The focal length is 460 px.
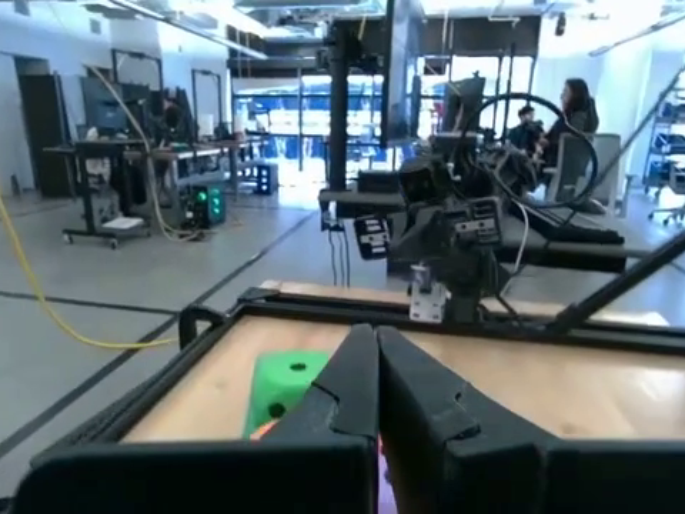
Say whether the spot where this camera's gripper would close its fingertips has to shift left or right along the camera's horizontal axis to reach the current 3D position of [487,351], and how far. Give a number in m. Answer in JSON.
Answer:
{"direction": "right", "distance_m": 0.205}

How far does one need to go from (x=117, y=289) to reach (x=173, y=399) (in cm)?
305.7

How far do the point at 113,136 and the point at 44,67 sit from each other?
1926 millimetres

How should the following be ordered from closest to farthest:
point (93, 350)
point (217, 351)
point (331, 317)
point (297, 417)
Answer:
1. point (297, 417)
2. point (217, 351)
3. point (331, 317)
4. point (93, 350)

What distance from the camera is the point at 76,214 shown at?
5209 mm

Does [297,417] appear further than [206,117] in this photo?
No

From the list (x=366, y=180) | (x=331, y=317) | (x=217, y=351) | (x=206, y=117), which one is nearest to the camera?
(x=217, y=351)

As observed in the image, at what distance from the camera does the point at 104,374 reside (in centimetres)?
219.2

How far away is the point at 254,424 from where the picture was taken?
0.432 m

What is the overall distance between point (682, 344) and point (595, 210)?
0.737 m

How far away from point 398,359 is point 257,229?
16.191ft

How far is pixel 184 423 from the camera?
503 millimetres

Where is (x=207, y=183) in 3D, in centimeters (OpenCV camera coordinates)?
(-150.8, -82.0, 513.6)

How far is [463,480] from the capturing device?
54 mm

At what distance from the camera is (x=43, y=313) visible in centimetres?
283.2

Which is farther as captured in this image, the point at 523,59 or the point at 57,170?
the point at 57,170

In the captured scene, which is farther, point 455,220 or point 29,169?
point 29,169

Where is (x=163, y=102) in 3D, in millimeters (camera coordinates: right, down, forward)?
(-1953, -1686, 4991)

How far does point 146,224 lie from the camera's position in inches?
183.45

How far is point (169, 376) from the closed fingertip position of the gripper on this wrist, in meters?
0.533

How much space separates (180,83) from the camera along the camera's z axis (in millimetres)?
5509

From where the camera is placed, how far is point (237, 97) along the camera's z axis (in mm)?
5477

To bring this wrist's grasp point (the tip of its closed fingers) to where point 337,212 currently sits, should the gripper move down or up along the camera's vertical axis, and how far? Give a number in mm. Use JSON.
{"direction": "up", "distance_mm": 139}

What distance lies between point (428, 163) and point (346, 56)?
73.8 cm

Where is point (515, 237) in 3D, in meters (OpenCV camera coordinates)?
(0.405, -0.045, 1.091)

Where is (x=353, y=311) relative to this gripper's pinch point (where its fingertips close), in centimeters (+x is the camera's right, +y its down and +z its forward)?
(1.0, 7.2, 67.2)

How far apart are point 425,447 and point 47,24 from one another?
6954 mm
